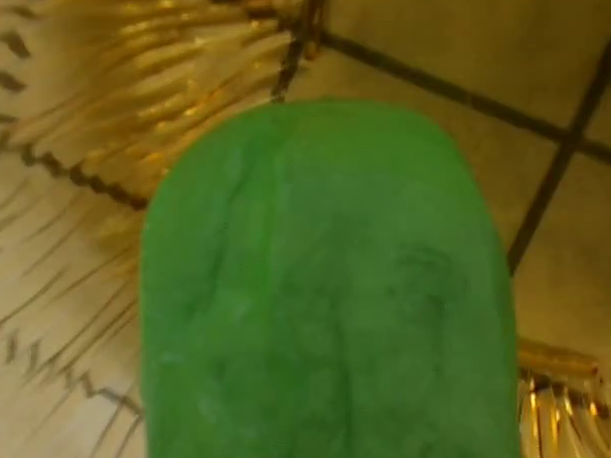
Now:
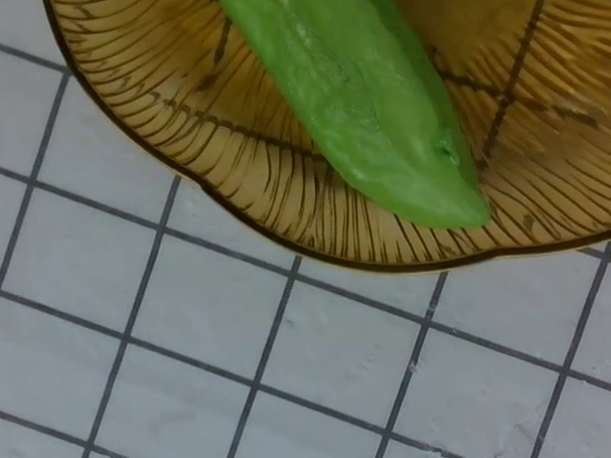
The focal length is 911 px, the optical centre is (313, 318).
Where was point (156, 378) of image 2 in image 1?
out of view
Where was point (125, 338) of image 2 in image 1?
out of view
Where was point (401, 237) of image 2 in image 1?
out of view
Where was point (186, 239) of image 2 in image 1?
out of view
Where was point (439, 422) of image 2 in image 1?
out of view
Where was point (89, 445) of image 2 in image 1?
out of view
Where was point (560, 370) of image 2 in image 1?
out of view
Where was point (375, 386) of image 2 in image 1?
out of view
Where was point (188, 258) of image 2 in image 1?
out of view
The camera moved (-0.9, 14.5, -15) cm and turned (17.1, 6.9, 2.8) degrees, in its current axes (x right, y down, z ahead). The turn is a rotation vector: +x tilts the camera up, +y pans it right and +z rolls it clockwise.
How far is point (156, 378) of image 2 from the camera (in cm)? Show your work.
In image 1: out of view, so can't triangulate
Estimated depth ≈ 32.0 cm
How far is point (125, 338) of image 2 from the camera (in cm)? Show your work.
In image 1: out of view, so can't triangulate
Estimated depth ≈ 32.1 cm
